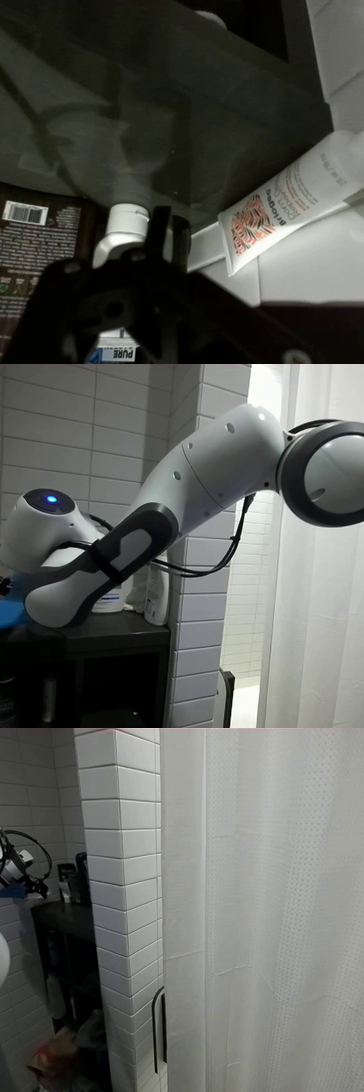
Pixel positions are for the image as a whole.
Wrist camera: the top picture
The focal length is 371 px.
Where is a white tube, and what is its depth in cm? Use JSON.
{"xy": [297, 199], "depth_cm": 18.7}
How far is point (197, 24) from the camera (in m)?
0.183
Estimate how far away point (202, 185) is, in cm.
23.6
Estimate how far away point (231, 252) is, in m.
0.245
